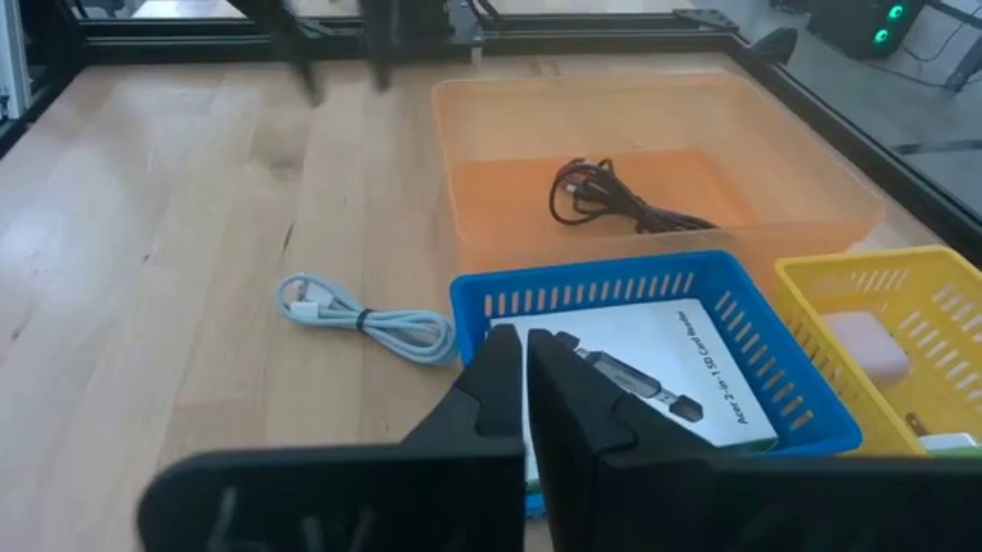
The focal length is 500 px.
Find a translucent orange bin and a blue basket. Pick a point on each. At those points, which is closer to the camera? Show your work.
Translucent orange bin: at (711, 147), depth ≈ 42.9 cm
Blue basket: at (703, 275), depth ≈ 27.2 cm
Compare the depths: 27.2 < 42.9
Closer: blue basket
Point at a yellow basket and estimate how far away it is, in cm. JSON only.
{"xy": [915, 284], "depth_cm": 28.3}
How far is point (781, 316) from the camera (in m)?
0.257
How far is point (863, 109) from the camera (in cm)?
246.4
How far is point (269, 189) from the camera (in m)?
0.376
